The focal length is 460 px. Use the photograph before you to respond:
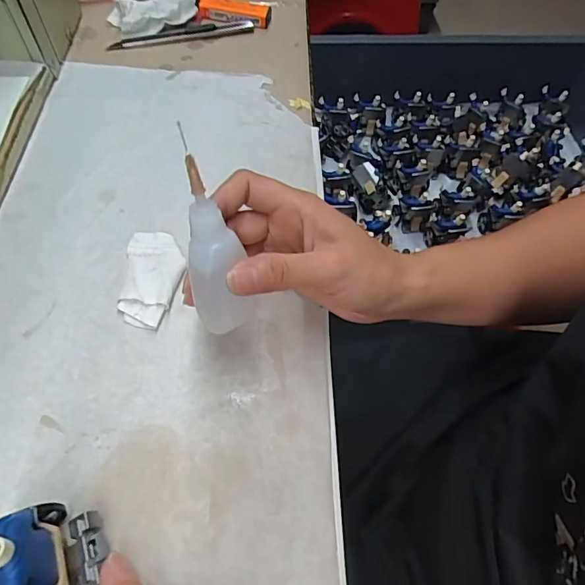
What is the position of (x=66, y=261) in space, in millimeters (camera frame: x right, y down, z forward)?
(-147, -20, 300)

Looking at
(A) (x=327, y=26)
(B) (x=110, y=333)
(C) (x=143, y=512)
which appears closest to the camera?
(C) (x=143, y=512)

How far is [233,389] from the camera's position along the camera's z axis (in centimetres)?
26.2

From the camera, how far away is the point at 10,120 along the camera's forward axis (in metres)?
0.335

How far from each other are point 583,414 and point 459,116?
1.951 ft

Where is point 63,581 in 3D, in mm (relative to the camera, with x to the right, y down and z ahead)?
(-96, 121, 191)

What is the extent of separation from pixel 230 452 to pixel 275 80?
1.055 ft

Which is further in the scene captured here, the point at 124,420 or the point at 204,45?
the point at 204,45

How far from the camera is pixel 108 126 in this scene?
0.368m

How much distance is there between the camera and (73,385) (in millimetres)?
260

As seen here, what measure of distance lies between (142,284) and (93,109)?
0.603 feet

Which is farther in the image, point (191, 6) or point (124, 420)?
point (191, 6)

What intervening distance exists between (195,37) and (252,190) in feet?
0.920

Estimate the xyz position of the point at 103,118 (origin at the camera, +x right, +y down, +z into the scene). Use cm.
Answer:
(-15.4, -14.1, 37.2)

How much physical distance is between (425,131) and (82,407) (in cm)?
60.7

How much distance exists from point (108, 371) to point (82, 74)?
0.924 ft

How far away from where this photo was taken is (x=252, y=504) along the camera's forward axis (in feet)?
0.762

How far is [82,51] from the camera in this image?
42.2 cm

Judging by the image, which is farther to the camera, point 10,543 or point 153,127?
point 153,127

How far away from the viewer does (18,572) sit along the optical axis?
0.553 ft

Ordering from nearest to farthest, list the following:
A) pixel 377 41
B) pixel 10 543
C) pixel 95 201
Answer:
1. pixel 10 543
2. pixel 95 201
3. pixel 377 41

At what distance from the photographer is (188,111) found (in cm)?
37.9

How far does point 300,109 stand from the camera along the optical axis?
1.278ft
